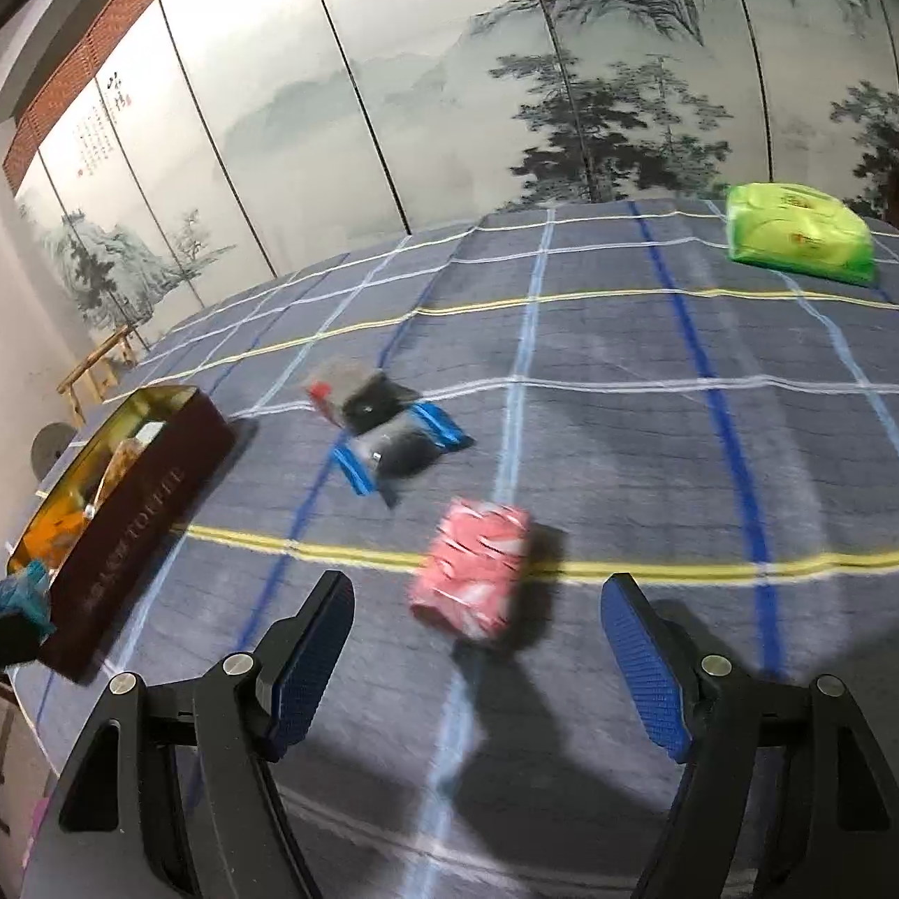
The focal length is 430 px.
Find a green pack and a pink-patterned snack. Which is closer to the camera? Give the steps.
Green pack: pixel (781, 225), depth ≈ 23.6 cm
Pink-patterned snack: pixel (467, 578), depth ≈ 13.4 cm
Compare the depths: 13.4 < 23.6
Closer to the camera: pink-patterned snack
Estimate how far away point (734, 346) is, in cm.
21.1
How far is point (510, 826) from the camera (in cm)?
9.5
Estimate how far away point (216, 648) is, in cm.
16.4
